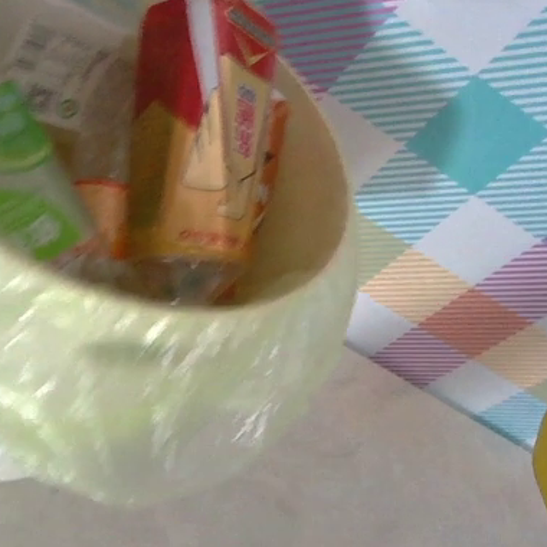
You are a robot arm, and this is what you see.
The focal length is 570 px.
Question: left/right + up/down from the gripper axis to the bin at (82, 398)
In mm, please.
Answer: 68 mm left and 94 mm down

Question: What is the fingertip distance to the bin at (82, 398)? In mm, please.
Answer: 161 mm

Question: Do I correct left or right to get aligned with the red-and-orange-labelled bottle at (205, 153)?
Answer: Left

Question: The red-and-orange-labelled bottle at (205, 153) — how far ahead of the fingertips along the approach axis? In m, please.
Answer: 0.187 m

